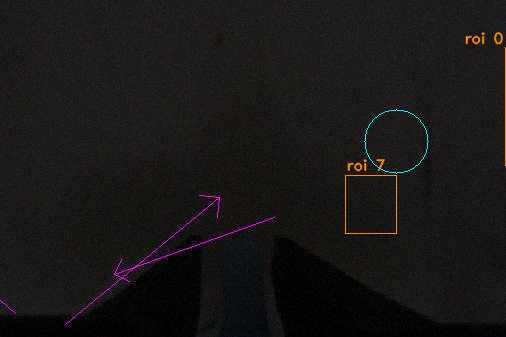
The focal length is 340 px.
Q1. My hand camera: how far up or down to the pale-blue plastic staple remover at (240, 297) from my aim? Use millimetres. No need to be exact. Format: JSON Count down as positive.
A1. {"down_mm": 24}

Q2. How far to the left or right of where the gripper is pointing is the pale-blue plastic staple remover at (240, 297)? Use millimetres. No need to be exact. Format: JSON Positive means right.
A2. {"right_mm": 3}

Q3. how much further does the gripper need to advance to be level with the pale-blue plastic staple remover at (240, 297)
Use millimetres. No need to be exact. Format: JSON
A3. {"result_mm": 6}

